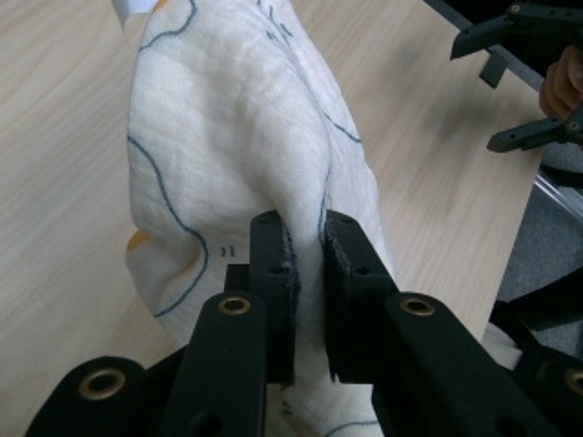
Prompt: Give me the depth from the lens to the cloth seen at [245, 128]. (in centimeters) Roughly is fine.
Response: 10 cm

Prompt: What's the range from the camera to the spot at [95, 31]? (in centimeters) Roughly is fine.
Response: 27 cm

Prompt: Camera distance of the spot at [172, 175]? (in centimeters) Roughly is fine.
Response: 11 cm

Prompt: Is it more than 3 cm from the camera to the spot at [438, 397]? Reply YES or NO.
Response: YES

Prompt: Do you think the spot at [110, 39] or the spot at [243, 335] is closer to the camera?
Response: the spot at [243, 335]

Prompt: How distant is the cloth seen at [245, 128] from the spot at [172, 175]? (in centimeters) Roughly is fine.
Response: 3 cm

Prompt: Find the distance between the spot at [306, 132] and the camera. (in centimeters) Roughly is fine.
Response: 10 cm

